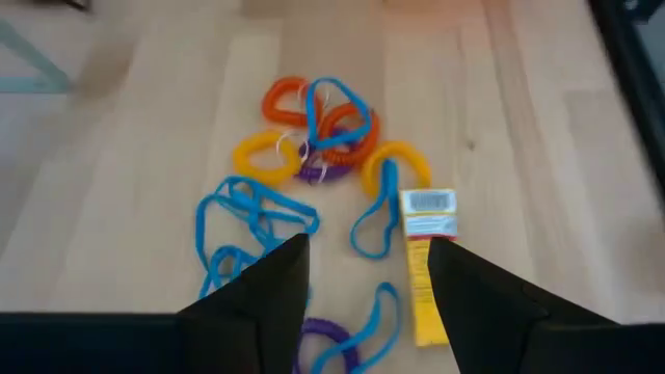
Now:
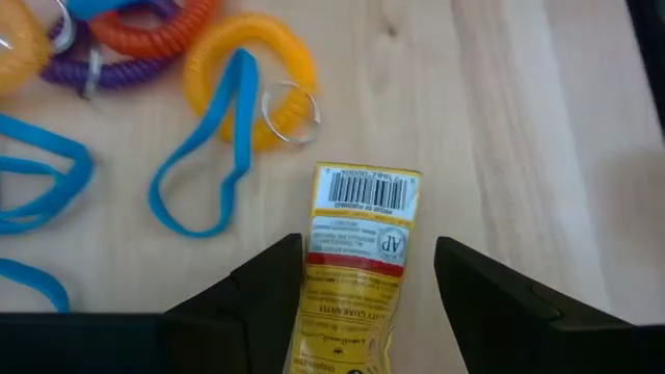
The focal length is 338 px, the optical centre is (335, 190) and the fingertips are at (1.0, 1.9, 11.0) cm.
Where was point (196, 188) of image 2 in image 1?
[370, 233]
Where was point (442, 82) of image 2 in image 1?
[503, 174]
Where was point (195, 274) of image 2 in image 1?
[371, 279]
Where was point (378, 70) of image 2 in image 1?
[465, 169]
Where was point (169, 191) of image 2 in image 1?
[356, 234]
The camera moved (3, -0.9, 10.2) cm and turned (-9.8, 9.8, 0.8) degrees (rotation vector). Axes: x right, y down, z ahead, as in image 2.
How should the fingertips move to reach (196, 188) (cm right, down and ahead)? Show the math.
Same point in image 1: (370, 233)
Lens distortion: small
Corrected for the turn = (370, 233) rotated by (9.8, -9.8, -0.8) degrees = (312, 175)
Parallax in x = 312 - 196 = 116 px
Pixels from centre = 312 - 335 = -23 px
Depth = (focal length * move right - pixels from centre * move ahead) / parallax = (338 * 3 - (-23) * 10.2) / 116 = (1014 - (-234.6)) / 116 = 1248.6 / 116 = 10.8 cm
Right of the camera = (x - centre x) * depth / focal length = (196 - 335) * 10.8 / 338 = -4.4 cm
Down from the camera = (y - centre y) * depth / focal length = (188 - 190) * 10.8 / 338 = -0.1 cm
From the fingertips = (right, down, depth) - fingertips = (-4.4, -0.1, 10.8) - (1.0, 1.9, 11.0) = (-5.4, -2.0, -0.2) cm
Between the fingers? no
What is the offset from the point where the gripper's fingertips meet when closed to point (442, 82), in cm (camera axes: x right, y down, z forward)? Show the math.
Same point in image 1: (503, 174)
Lens distortion: small
Corrected for the turn = (503, 174) rotated by (9.8, -9.8, -0.8) degrees = (438, 116)
Parallax in y = 116 - 82 = 34 px
Pixels from centre = 116 - 190 = -74 px
Depth = (focal length * move down - pixels from centre * move ahead) / parallax = (338 * (-0.9) - (-74) * 10.2) / 34 = (-304.2 - (-754.8)) / 34 = 450.6 / 34 = 13.3 cm
Right of the camera = (x - centre x) * depth / focal length = (442 - 335) * 13.3 / 338 = 4.2 cm
Down from the camera = (y - centre y) * depth / focal length = (82 - 190) * 13.3 / 338 = -4.2 cm
From the fingertips = (right, down, depth) - fingertips = (4.2, -4.2, 13.3) - (1.0, 1.9, 11.0) = (3.2, -6.1, 2.3) cm
Between the fingers? no
